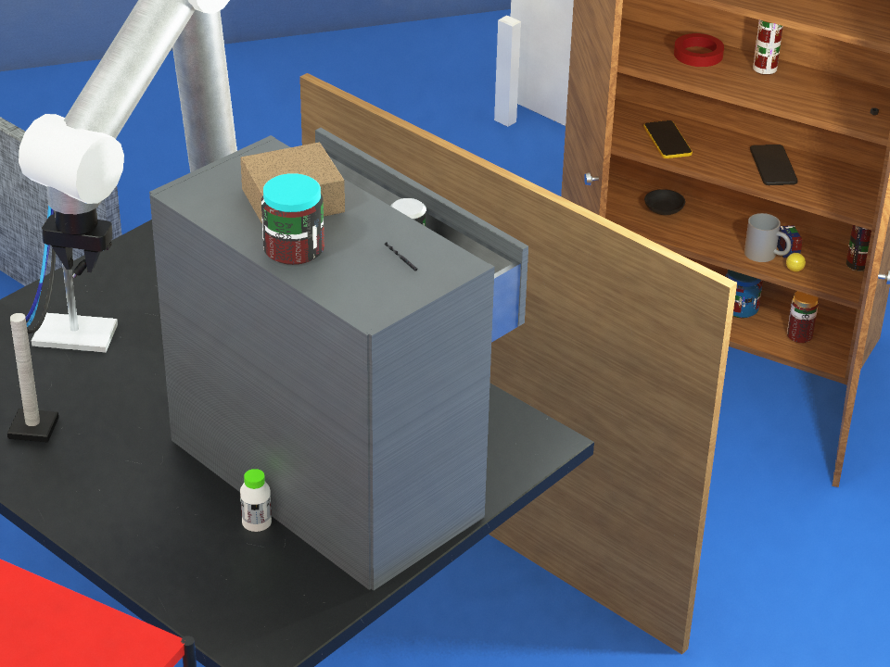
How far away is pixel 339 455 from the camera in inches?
106.61

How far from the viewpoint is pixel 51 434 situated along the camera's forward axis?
3070 millimetres

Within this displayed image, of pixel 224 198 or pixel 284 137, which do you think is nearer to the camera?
pixel 224 198

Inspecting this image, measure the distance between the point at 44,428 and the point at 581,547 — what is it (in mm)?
1189

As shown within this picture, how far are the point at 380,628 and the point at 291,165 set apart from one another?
1.30 m

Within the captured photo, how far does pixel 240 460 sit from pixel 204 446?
0.304 ft

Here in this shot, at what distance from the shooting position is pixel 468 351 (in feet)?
8.88

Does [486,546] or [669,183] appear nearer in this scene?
[486,546]

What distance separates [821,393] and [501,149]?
1.24m

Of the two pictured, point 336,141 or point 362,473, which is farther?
point 336,141

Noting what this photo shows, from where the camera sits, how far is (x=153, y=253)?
3.48 meters

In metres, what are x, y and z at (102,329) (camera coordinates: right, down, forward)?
(-0.579, -0.007, 3.272)

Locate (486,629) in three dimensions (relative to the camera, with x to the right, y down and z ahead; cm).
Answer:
(8.0, 57.7, 376.8)

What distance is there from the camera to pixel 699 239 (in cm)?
445.6

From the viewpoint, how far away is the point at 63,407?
10.264 ft

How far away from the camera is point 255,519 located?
2887mm

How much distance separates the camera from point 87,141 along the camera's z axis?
2727 mm
